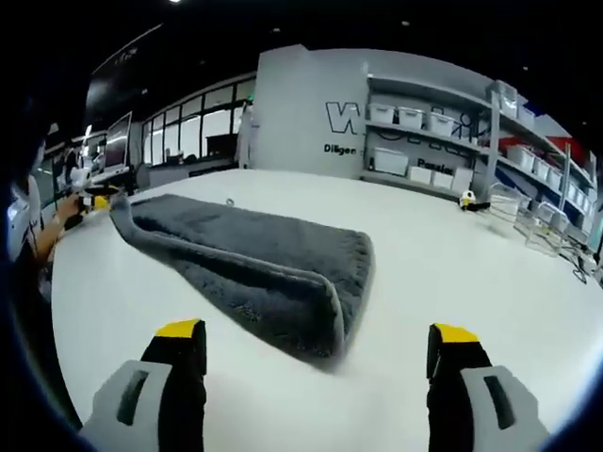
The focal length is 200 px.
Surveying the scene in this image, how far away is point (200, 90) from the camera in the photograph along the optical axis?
10.432 feet

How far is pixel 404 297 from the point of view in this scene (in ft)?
0.693

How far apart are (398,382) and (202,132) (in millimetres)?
5135

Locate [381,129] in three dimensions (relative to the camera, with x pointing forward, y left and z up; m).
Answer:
(2.255, -0.908, 1.386)

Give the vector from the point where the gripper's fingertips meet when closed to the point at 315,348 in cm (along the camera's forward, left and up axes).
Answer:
(0.5, 0.9, -3.1)

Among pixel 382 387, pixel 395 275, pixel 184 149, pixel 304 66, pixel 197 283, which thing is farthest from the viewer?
pixel 184 149

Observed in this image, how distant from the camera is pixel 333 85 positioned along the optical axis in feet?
7.239

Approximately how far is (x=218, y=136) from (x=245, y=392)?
4282 mm

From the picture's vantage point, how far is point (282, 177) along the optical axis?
3.046ft

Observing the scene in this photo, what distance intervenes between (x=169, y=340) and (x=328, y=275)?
193mm

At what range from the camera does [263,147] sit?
2.758 metres

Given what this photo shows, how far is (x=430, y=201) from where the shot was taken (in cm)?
76.4

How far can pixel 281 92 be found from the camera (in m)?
2.376

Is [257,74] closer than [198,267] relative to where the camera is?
No

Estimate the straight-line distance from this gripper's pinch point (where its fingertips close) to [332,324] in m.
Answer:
0.009

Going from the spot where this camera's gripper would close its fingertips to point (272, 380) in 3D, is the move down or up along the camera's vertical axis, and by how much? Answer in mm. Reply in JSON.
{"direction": "down", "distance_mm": 52}

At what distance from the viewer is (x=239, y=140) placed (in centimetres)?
248.1

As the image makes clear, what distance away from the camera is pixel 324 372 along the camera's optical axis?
0.414 ft

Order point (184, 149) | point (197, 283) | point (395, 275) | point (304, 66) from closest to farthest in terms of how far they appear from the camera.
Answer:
point (197, 283) → point (395, 275) → point (304, 66) → point (184, 149)

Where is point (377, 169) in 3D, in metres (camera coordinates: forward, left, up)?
(2.154, -0.760, 0.754)

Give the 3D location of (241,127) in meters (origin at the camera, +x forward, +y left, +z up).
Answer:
(2.427, 1.004, 1.530)

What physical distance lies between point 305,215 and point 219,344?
341 mm

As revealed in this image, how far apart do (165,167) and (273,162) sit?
1.645 meters

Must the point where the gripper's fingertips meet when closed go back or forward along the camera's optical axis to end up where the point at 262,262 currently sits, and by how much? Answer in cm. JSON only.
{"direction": "forward", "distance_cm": 6.4}

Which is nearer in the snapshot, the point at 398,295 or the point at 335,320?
the point at 335,320

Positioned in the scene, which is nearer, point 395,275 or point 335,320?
point 335,320

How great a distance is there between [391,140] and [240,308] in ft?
8.898
